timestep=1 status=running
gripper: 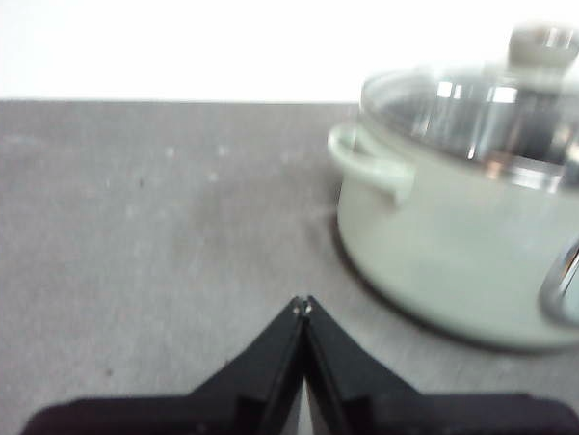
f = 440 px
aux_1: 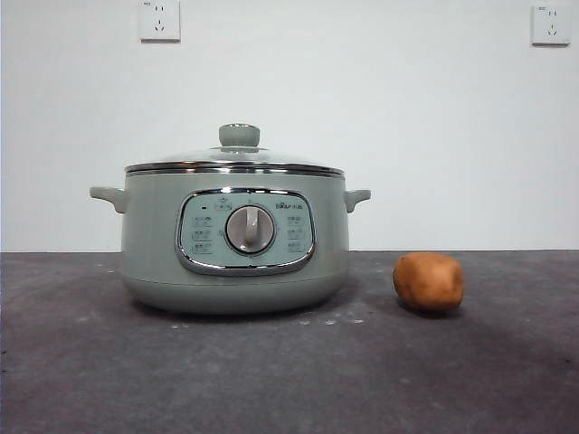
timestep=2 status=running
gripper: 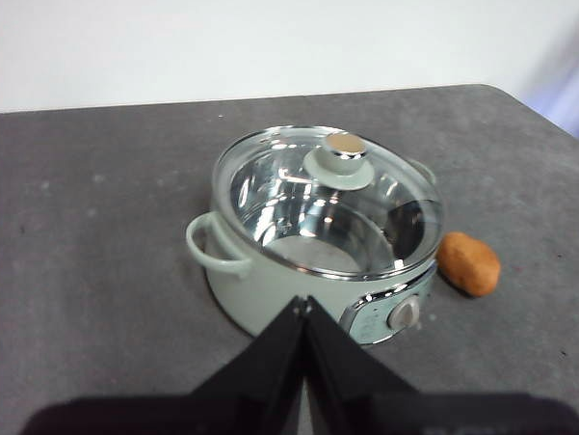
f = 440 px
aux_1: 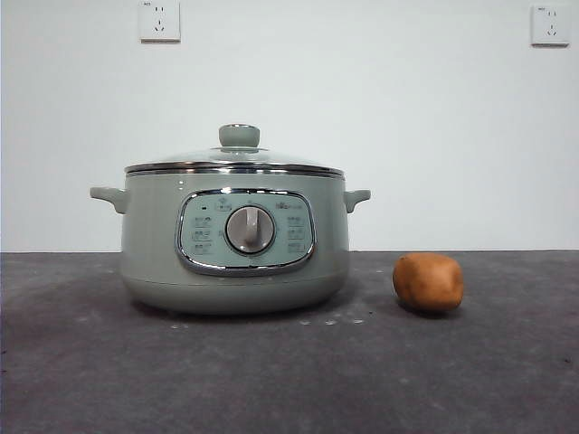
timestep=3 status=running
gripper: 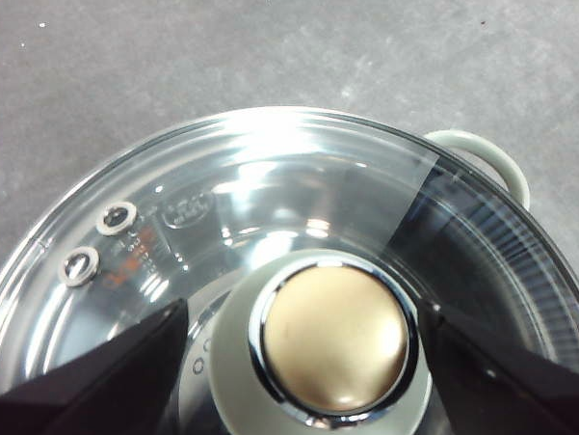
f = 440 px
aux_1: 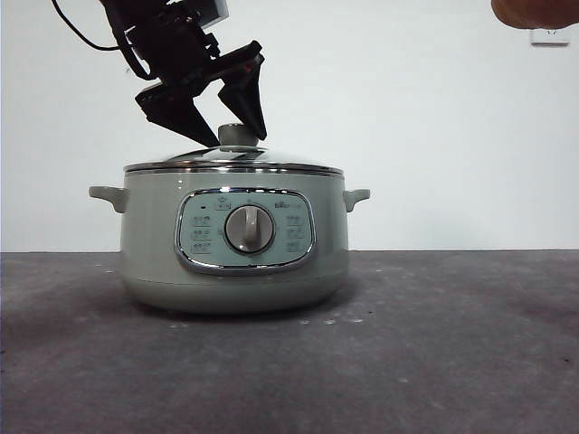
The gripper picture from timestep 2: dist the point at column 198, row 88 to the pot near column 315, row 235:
16 inches
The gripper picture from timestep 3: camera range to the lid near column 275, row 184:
9 inches
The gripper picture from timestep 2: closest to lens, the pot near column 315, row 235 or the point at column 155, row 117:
The pot near column 315, row 235
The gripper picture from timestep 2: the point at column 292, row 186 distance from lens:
21 inches
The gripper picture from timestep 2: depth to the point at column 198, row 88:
33 inches
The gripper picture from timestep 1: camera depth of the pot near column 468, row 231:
10 inches
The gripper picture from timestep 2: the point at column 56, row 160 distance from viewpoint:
25 inches
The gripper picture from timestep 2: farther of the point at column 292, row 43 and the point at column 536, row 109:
The point at column 536, row 109
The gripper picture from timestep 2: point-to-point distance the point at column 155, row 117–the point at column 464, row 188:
21 inches
